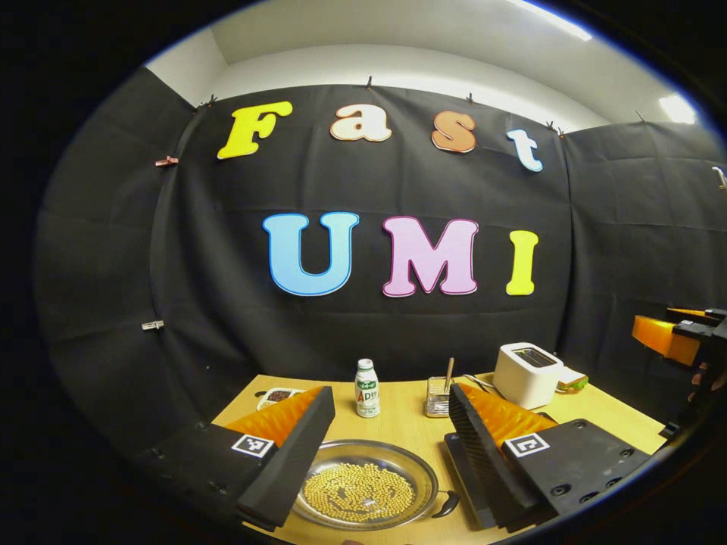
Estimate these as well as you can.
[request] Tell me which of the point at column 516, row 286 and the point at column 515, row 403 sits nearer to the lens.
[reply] point at column 515, row 403
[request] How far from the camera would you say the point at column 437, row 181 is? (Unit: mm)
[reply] 844
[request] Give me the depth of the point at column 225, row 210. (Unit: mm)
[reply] 784
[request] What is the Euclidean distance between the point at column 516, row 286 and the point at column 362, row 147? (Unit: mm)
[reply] 886
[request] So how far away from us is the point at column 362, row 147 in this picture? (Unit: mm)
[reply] 828
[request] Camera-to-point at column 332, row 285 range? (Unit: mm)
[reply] 807
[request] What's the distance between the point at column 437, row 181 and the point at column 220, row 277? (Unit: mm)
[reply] 907
